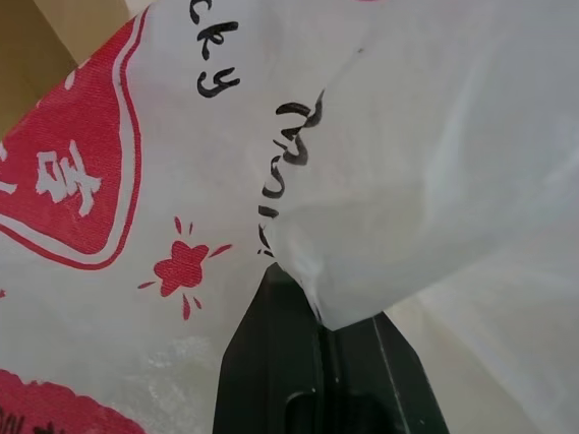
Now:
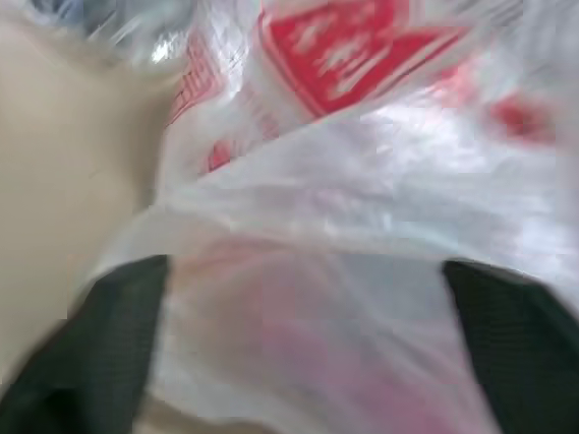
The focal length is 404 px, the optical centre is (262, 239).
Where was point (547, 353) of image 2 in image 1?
on the gripper
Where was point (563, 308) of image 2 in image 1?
on the gripper
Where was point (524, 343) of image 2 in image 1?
on the gripper
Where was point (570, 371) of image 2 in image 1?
on the gripper
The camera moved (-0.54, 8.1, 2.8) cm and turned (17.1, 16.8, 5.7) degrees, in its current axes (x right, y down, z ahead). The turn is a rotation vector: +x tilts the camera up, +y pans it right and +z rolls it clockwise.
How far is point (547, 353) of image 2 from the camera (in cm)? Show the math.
Same point in image 1: it moves with the camera, so can't triangulate
Estimated depth: about 6.7 cm
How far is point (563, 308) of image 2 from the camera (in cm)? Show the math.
Same point in image 1: it moves with the camera, so can't triangulate
Estimated depth: about 6.8 cm
